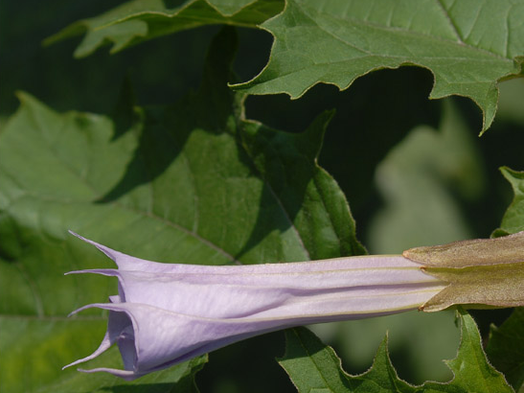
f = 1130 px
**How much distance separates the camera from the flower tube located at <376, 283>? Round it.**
0.16 meters

